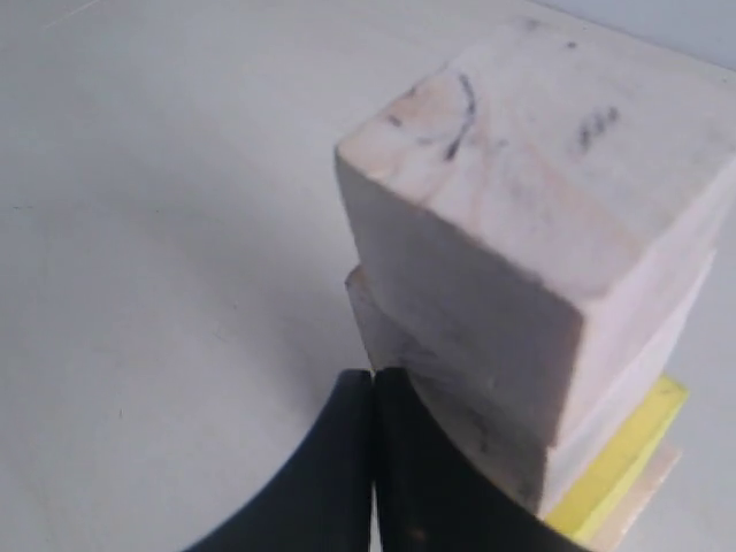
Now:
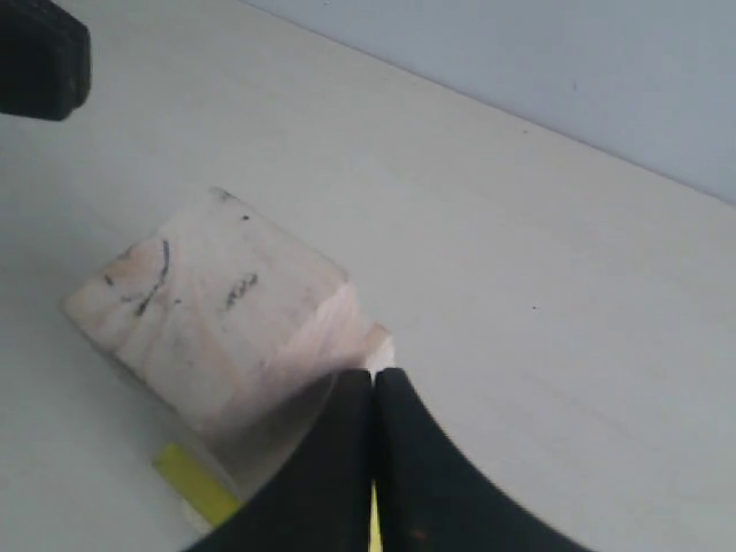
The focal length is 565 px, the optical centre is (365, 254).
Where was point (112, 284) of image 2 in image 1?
[400, 125]
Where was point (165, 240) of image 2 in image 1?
[462, 75]
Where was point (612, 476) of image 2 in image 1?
out of view
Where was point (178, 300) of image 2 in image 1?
[503, 141]
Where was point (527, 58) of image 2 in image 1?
out of view
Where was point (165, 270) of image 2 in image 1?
[471, 108]
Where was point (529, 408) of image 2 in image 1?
out of view
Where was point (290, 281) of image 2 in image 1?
[675, 114]
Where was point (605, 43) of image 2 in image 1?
out of view
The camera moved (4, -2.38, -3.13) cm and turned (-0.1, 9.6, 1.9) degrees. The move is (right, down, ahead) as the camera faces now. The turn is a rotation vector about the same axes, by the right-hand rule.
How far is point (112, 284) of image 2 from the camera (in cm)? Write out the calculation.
Match in image 1: (400, 125)
Lens distortion: small
Corrected for the turn = (400, 125) rotated by (0.1, -9.6, -1.9) degrees = (301, 124)
Shift in x = 301 - 112 = 189 px
Pixels from centre = 301 - 365 = -64 px
Depth = (focal length × move right - pixels from centre × move ahead) / shift = (565 × 4 - (-64) × (-3.13)) / 189 = (2260 - 200.32) / 189 = 2059.68 / 189 = 10.9 cm
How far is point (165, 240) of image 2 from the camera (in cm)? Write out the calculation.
Match in image 1: (462, 75)
Lens distortion: small
Corrected for the turn = (462, 75) rotated by (0.1, -9.6, -1.9) degrees = (361, 75)
Shift in x = 361 - 165 = 196 px
Pixels from centre = 361 - 365 = -4 px
Depth = (focal length × move right - pixels from centre × move ahead) / shift = (565 × 4 - (-4) × (-3.13)) / 196 = (2260 - 12.52) / 196 = 2247.48 / 196 = 11.5 cm
